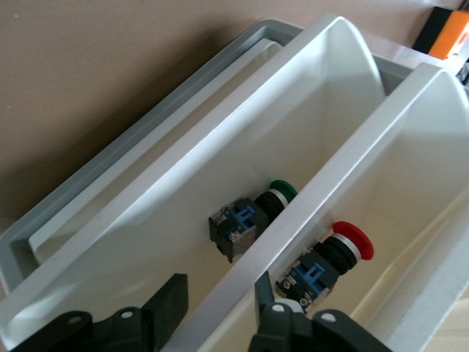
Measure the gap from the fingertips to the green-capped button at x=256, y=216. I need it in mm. 69 millimeters
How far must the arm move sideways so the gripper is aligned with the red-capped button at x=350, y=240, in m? right by 0.100 meters
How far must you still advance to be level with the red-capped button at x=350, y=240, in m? 0.060 meters
